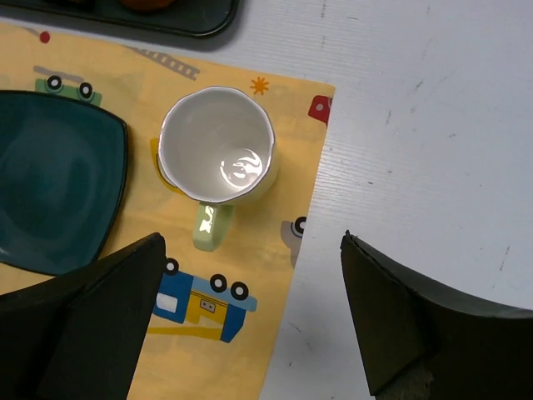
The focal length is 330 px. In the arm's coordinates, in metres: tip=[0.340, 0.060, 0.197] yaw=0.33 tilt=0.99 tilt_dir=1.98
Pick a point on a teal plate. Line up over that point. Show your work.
Teal plate: pixel (63, 146)
Spot straight below the gripper: (281, 240)
Gap right in the picture ≈ -0.230 m
Gap up in the picture ≈ 0.096 m
Picture right, in the arm's axes = (cos(yaw), sin(yaw)) = (cos(0.33), sin(0.33)) = (0.946, 0.324)
Picture up, in the arm's axes = (-sin(yaw), cos(yaw)) = (-0.324, 0.946)
Move = gap right × picture right + gap up × picture up = -0.230 × (0.946, 0.324) + 0.096 × (-0.324, 0.946) = (-0.249, 0.016) m
Target = tip + move = (0.340, 0.060) + (-0.249, 0.016) = (0.091, 0.076) m
Distance to move = √((-0.249)² + 0.016²) = 0.250 m
Lined up to begin with (within 0.02 m)? 0.250 ≥ 0.02, so no
